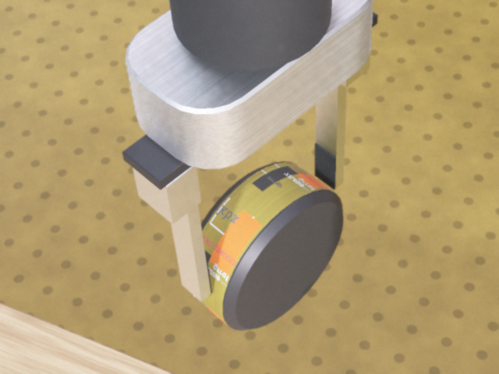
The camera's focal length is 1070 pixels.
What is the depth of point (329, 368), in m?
1.501
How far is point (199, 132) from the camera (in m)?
0.398
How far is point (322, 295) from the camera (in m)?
1.581
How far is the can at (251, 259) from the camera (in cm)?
52.2
